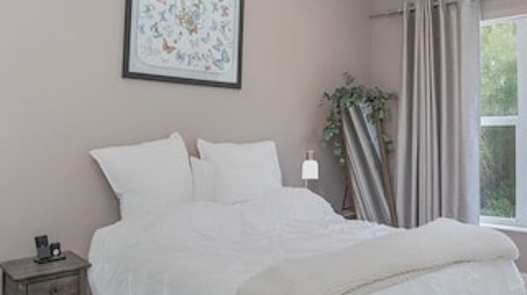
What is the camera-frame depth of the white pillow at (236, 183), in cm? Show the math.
Edges: (212, 182), (262, 182)
Real size across the line of sight ≈ 32.6 cm
Apparent size = 262 - 212 = 50 px
Focal length ≈ 530 px
Distance = focal length · real size / apparent size = 530 · 32.6 / 50 = 345.6 cm
